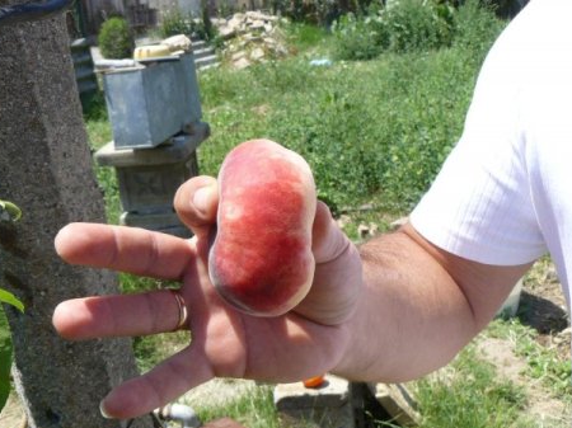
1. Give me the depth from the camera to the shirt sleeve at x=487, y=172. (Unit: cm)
108.9 cm
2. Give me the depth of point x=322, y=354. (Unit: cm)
100.9 cm
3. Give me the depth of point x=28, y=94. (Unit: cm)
101.0 cm
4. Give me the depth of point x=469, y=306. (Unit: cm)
119.0 cm
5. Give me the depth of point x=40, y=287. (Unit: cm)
106.6 cm
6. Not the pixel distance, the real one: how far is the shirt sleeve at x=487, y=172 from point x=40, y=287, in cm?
39.1 cm
